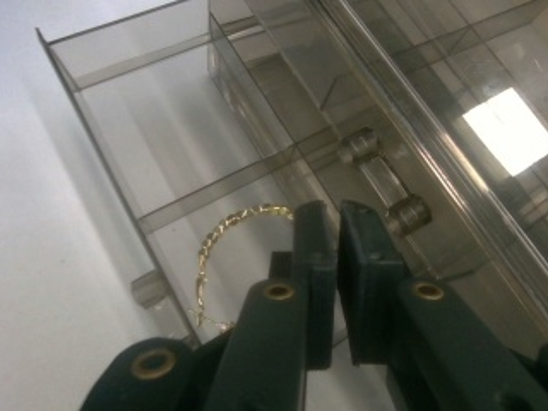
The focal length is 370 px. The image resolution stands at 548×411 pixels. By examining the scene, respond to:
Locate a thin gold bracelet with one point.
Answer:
(232,238)

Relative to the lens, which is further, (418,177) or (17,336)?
(17,336)

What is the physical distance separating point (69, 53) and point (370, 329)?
0.21 m

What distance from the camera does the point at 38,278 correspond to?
6.58 inches

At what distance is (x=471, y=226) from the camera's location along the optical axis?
0.09 meters

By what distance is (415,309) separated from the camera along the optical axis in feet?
0.21

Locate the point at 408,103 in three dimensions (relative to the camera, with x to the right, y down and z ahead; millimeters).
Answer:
(37, -28, 101)

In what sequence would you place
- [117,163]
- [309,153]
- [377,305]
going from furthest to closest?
1. [117,163]
2. [309,153]
3. [377,305]

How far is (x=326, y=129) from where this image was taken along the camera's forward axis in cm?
13.6

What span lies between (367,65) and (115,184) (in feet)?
0.45

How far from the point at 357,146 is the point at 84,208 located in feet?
0.44

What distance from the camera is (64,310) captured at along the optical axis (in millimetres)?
164

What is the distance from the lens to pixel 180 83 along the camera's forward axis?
8.41 inches

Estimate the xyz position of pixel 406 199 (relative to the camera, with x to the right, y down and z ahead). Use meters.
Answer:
(0.039, -0.002, 0.107)

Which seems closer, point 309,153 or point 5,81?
point 309,153

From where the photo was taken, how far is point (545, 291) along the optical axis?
8.7 cm

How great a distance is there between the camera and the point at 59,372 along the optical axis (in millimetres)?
156

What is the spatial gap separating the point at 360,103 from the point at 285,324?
0.250 feet
